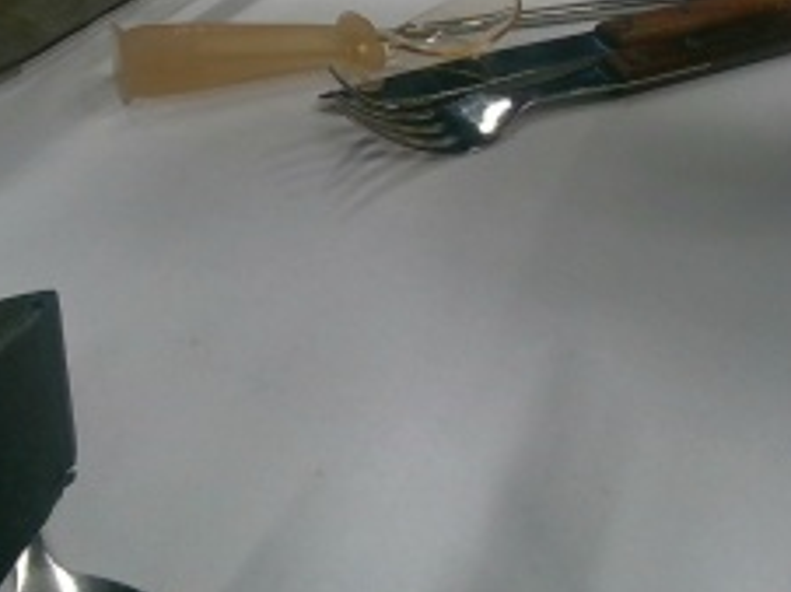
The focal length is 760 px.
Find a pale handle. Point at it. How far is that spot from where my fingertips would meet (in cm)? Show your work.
Where the fingertips would meet: at (437, 309), depth ~ 11.2 cm
Pale handle: at (173, 57), depth ~ 21.0 cm
Ahead = object depth - fingertip depth = 21.0 - 11.2 = 9.8 cm
Right of the fingertips ~ -6.4 cm
Down from the fingertips ~ -6.4 cm
Total distance = sqrt(ahead**2 + right**2 + down**2) = sqrt(9.8**2 + (-6.4)**2 + (-6.4)**2) = 13.3 cm
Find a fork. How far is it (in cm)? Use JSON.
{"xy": [453, 127], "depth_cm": 21.8}
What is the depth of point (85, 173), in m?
0.19
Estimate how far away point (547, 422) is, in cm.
15.9
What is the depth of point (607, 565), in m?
0.14
